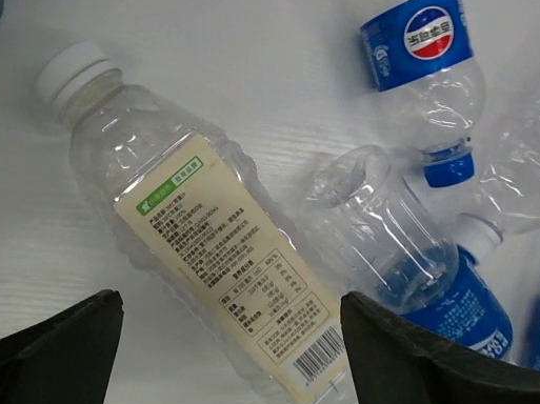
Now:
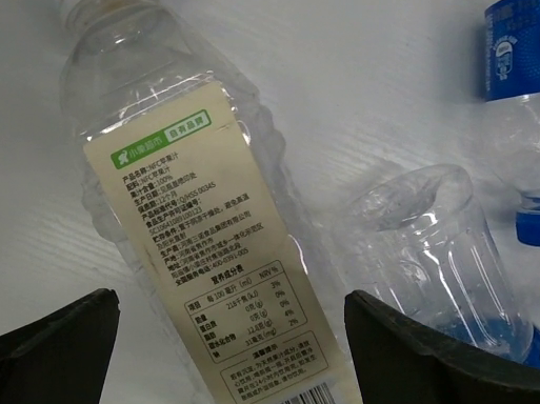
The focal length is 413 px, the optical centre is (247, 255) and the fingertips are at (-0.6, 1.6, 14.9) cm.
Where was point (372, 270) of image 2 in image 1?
[336, 238]
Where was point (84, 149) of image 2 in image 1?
[114, 208]
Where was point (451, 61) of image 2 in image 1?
[345, 66]
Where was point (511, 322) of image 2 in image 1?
[441, 246]
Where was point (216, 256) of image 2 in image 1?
[232, 258]
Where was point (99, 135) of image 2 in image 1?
[123, 194]
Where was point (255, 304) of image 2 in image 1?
[268, 285]
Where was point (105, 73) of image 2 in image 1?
[112, 146]
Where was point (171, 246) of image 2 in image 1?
[198, 261]
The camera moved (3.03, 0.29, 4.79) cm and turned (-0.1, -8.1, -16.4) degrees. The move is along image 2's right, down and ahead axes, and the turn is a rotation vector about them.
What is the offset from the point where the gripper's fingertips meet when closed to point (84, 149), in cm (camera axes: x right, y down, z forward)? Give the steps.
Same point in image 1: (114, 208)
Lens distortion: small
Without the rotation = (114, 208) rotated by (0.1, 8.1, 16.4) degrees = (193, 182)
Disparity in x = 193 - 84 = 109 px
Pixels from centre = 193 - 247 = -54 px
Depth = (focal length · move right - pixels from centre · move ahead) / disparity = (413 · 3.03 - (-54) · 4.79) / 109 = (1251.39 - (-258.66)) / 109 = 1510.05 / 109 = 13.9 cm
Right of the camera = (x - centre x) · depth / focal length = (84 - 247) · 13.9 / 413 = -5.5 cm
Down from the camera = (y - centre y) · depth / focal length = (149 - 255) · 13.9 / 413 = -3.6 cm
Offset = (right, down, depth) - fingertips = (-5.5, -3.6, 13.9) - (-0.6, 1.6, 14.9) = (-4.9, -5.2, -1.0) cm
Between the fingers? no
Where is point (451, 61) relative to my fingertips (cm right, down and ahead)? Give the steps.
Same point in image 1: (345, 66)
Lens distortion: small
Without the rotation = (345, 66) rotated by (0.1, 8.1, 16.4) degrees = (462, 101)
Disparity in y = 101 - 61 = 40 px
Pixels from centre = 101 - 255 = -154 px
Depth = (focal length · move down - pixels from centre · move ahead) / disparity = (413 · 0.29 - (-154) · 4.79) / 40 = (119.77 - (-737.66)) / 40 = 857.43 / 40 = 21.4 cm
Right of the camera ≈ 10.7 cm
Down from the camera ≈ -10.2 cm
Offset = (right, down, depth) - fingertips = (10.7, -10.2, 21.4) - (-0.6, 1.6, 14.9) = (11.3, -11.8, 6.5) cm
Between the fingers? no
